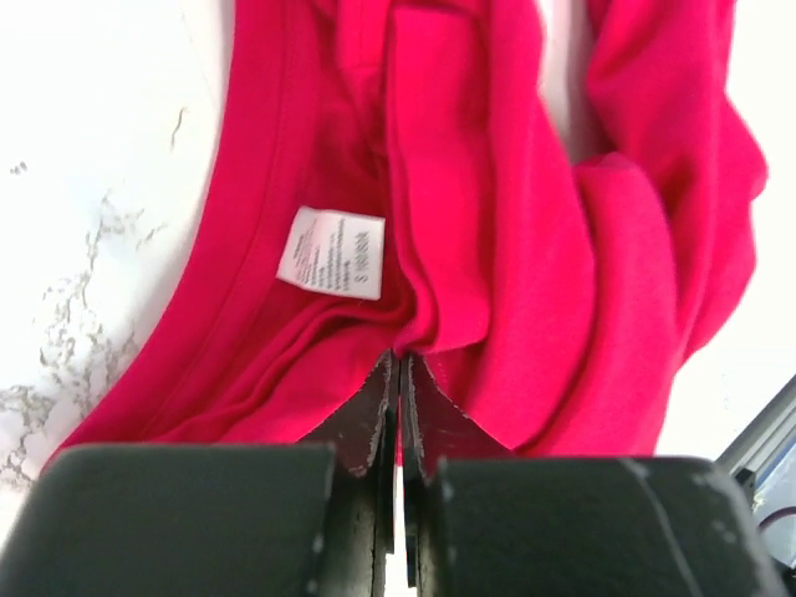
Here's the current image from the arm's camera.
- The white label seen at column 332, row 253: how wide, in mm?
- 25 mm
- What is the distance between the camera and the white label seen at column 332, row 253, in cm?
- 14.2 cm
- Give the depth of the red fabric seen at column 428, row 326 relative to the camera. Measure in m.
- 0.135 m
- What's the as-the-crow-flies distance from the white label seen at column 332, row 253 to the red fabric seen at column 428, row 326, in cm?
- 3.5 cm
